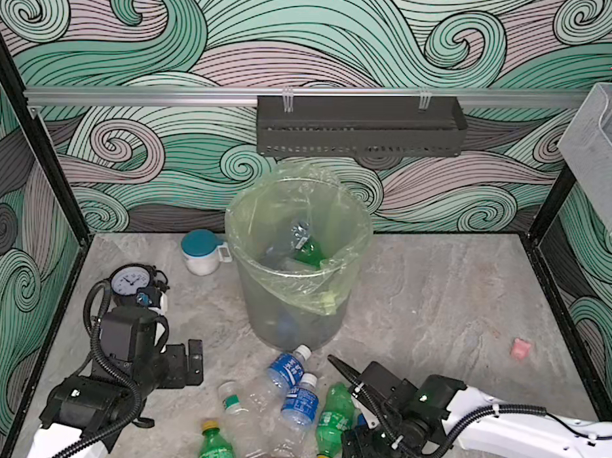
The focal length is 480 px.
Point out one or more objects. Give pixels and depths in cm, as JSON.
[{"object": "mesh bin with green bag", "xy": [303, 307], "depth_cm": 84.5}, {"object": "teal lid white jar", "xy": [203, 252], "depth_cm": 109.3}, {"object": "clear bottle green band", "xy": [247, 430], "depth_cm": 89.4}]
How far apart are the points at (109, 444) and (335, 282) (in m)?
0.442
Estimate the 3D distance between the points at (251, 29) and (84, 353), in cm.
73.5
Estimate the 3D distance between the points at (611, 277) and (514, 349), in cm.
25.5
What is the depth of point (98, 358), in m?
0.562
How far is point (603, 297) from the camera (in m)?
1.028
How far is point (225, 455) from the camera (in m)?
0.823
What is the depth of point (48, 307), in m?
1.109
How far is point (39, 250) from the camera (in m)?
1.075
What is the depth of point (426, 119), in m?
0.963
